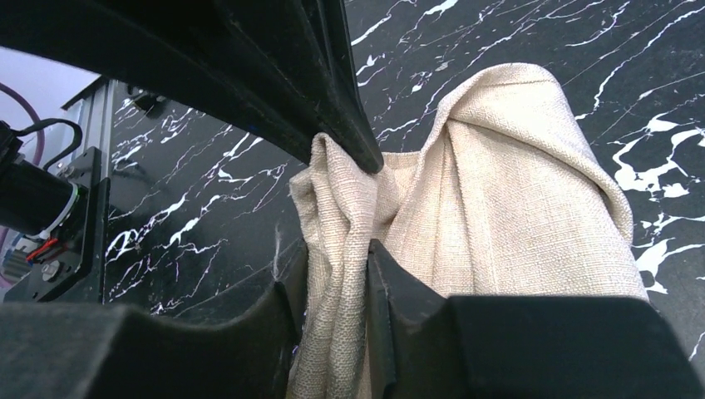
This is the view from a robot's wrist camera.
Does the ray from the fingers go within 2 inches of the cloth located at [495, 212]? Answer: nope
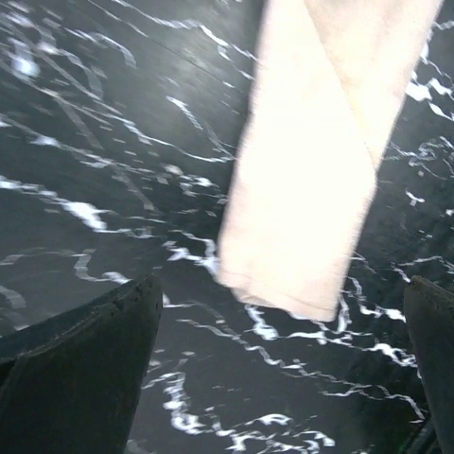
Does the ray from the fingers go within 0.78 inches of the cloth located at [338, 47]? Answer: nope
